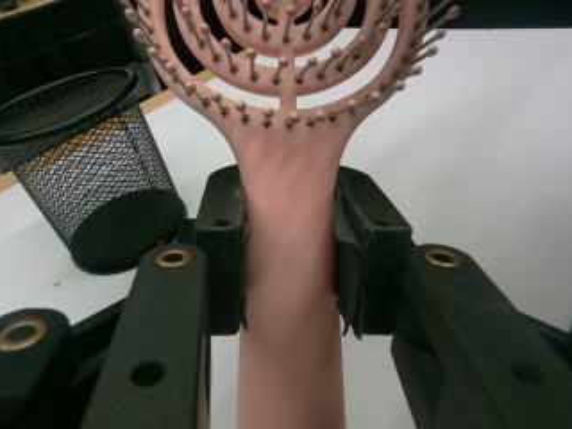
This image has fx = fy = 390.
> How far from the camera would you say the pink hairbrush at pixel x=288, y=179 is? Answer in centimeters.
~8.7 cm
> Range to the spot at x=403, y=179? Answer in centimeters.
~26.3 cm
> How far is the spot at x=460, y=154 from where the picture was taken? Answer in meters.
~0.276 m
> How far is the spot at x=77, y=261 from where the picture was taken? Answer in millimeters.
~243 mm
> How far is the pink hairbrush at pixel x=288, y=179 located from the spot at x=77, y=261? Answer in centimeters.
~21.0 cm
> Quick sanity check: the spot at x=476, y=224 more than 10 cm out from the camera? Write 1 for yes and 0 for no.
1
